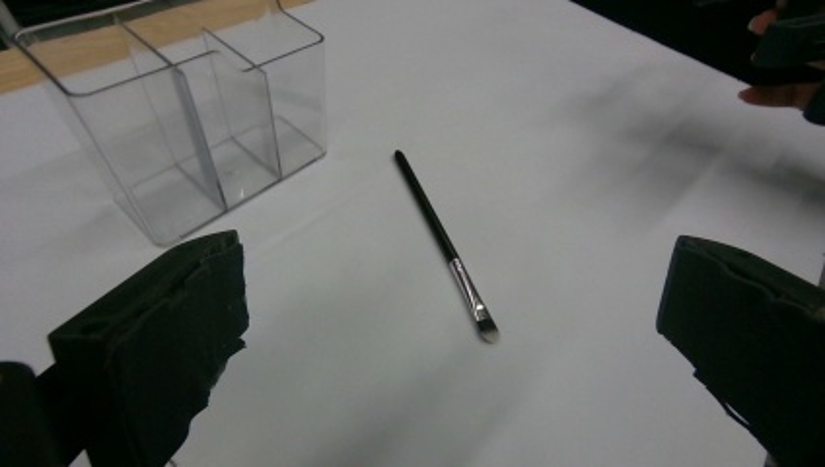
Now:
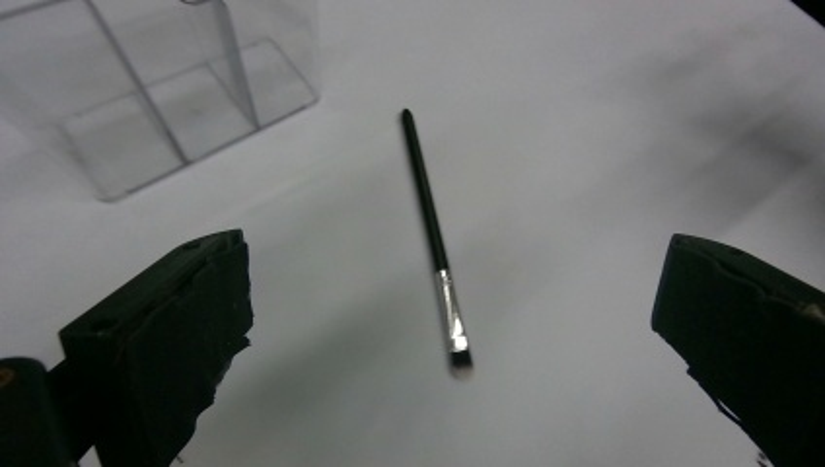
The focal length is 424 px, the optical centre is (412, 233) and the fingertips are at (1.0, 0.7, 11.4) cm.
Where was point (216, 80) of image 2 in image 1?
[242, 149]
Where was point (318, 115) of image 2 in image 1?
[327, 165]
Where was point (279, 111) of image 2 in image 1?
[295, 165]
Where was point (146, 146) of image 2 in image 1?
[192, 201]
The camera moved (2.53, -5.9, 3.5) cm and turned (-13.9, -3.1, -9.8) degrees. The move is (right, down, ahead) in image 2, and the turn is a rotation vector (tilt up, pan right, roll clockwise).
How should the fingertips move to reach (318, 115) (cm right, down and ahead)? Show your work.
Match in image 1: (327, 165)
Lens distortion: small
Without the rotation = (327, 165) rotated by (13.9, 3.1, 9.8) degrees = (368, 42)
Disparity in y = 42 − 115 = -73 px
Pixels from centre = 42 − 233 = -191 px
Depth = (focal length × move down − pixels from centre × move ahead) ÷ disparity = (424 × (-5.9) − (-191) × 3.5) ÷ (-73) = (-2501.6 − (-668.5)) ÷ (-73) = -1833.1 ÷ (-73) = 25.1 cm
Right of the camera = (x − centre x) × depth ÷ focal length = (318 − 412) × 25.1 ÷ 424 = -5.6 cm
Down from the camera = (y − centre y) × depth ÷ focal length = (115 − 233) × 25.1 ÷ 424 = -7.0 cm
From the fingertips = (right, down, depth) − fingertips = (-5.6, -7.0, 25.1) − (1.0, 0.7, 11.4) = (-6.6, -7.7, 13.7) cm
Between the fingers? no
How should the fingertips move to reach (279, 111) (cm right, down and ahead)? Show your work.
Match in image 1: (295, 165)
Lens distortion: small
Without the rotation = (295, 165) rotated by (13.9, 3.1, 9.8) degrees = (335, 36)
Disparity in y = 36 − 111 = -75 px
Pixels from centre = 36 − 233 = -197 px
Depth = (focal length × move down − pixels from centre × move ahead) ÷ disparity = (424 × (-5.9) − (-197) × 3.5) ÷ (-75) = (-2501.6 − (-689.5)) ÷ (-75) = -1812.1 ÷ (-75) = 24.2 cm
Right of the camera = (x − centre x) × depth ÷ focal length = (279 − 412) × 24.2 ÷ 424 = -7.6 cm
Down from the camera = (y − centre y) × depth ÷ focal length = (111 − 233) × 24.2 ÷ 424 = -7.0 cm
From the fingertips = (right, down, depth) − fingertips = (-7.6, -7.0, 24.2) − (1.0, 0.7, 11.4) = (-8.6, -7.7, 12.8) cm
Between the fingers? no
